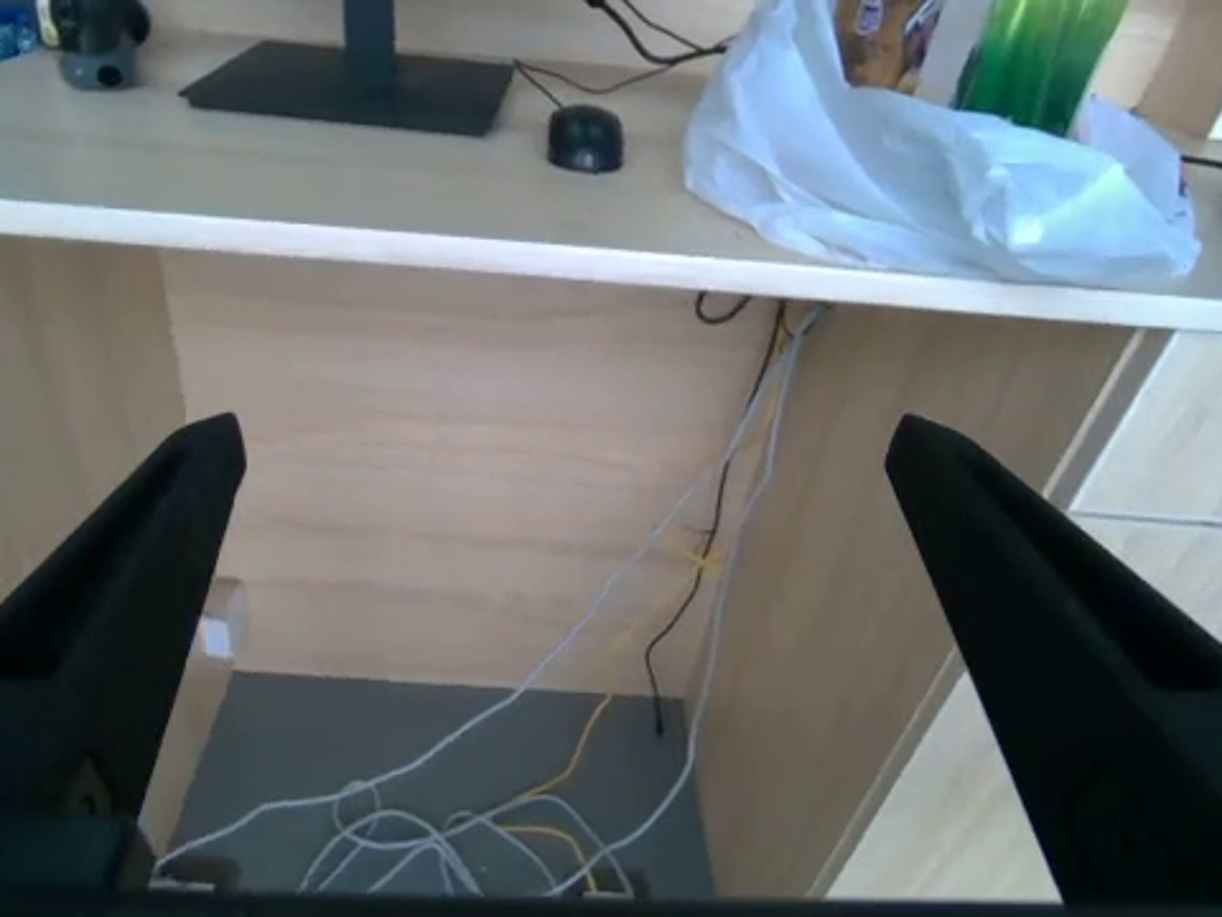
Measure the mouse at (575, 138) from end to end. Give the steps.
Actual span ≈ 4.9 cm
Edges: (548, 138), (622, 138)
Span in pixels = 622 − 548 = 74 px
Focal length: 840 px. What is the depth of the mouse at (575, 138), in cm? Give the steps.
Distance = focal length × actual span ÷ span in pixels = 840 × 4.9 ÷ 74 = 55.6 cm
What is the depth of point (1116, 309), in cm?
44.8
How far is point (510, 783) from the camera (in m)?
1.229
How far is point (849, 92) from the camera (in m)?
0.433
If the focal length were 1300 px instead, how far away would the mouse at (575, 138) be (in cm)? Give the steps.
Distance = focal length × actual span ÷ span in pixels = 1300 × 4.9 ÷ 74 = 86.1 cm
